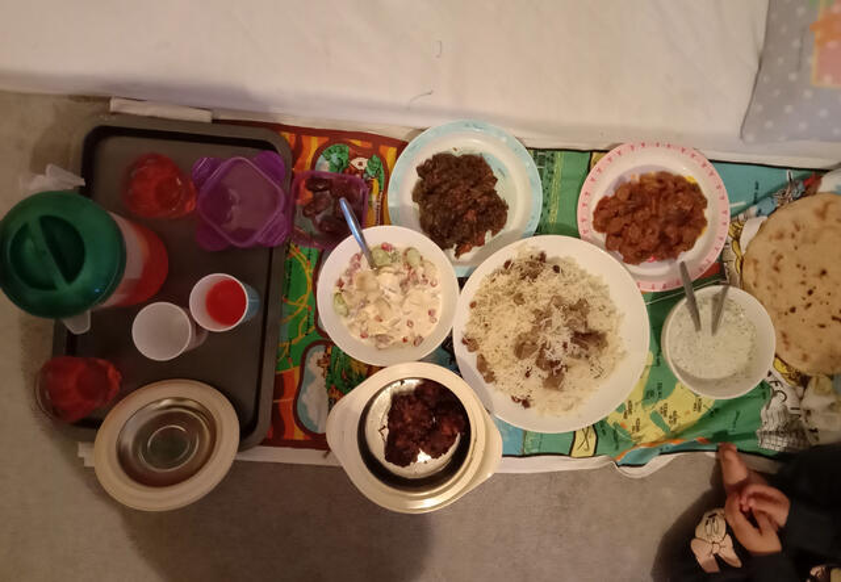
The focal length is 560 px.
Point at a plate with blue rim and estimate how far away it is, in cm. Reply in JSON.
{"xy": [502, 167], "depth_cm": 82.3}
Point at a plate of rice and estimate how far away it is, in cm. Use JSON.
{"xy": [551, 333], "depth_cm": 78.5}
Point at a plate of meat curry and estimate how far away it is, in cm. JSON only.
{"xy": [467, 191], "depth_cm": 77.8}
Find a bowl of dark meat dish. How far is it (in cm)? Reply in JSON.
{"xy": [414, 438], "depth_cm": 73.9}
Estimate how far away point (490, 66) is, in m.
0.832
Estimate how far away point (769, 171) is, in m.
0.863
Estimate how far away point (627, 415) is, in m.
0.841
